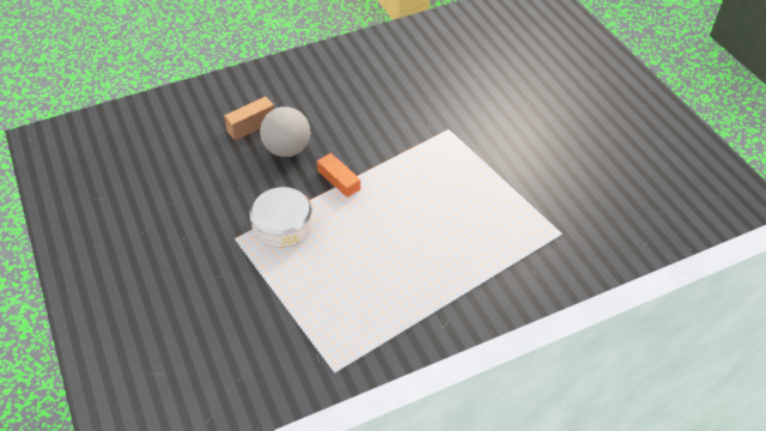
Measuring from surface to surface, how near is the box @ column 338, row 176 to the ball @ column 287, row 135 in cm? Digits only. 3.2
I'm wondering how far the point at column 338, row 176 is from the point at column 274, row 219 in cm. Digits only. 12.2
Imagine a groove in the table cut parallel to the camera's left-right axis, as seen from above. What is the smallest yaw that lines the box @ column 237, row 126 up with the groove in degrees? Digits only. 36
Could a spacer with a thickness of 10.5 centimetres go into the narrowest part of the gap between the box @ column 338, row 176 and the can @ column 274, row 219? nope
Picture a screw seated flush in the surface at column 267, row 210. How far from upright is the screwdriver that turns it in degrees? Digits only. 0
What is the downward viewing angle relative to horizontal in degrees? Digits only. 50
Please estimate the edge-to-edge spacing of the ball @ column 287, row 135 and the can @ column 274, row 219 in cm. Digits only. 7.0
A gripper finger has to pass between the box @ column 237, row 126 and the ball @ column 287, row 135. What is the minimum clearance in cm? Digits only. 2.7
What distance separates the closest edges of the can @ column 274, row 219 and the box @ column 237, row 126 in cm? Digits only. 14.7
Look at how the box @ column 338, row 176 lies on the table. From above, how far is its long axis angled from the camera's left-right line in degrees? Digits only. 50
